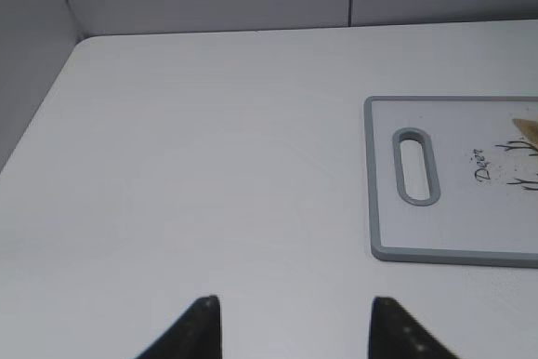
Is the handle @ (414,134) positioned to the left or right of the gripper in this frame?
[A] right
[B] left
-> [A] right
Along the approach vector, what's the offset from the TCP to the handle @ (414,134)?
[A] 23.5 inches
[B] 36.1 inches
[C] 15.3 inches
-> [C] 15.3 inches
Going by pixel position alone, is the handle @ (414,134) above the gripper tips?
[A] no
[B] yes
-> [B] yes
